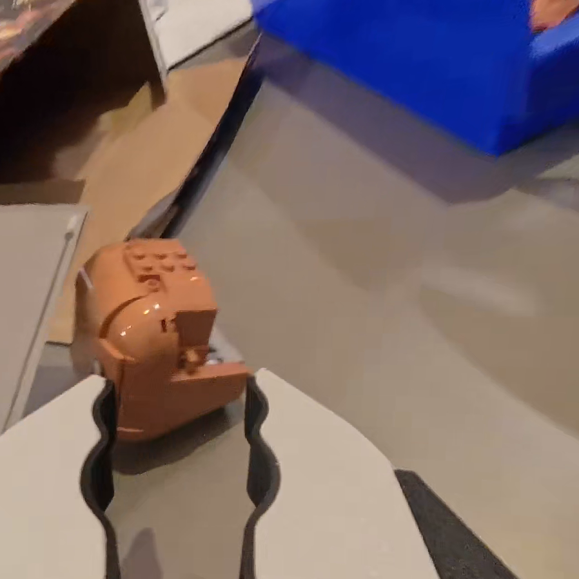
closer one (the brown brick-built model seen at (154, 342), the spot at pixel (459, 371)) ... the brown brick-built model seen at (154, 342)
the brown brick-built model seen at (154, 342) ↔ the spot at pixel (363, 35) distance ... 24 centimetres
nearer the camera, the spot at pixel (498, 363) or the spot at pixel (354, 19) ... the spot at pixel (498, 363)
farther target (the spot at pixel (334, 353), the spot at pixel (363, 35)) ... the spot at pixel (363, 35)
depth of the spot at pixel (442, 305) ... 23 centimetres
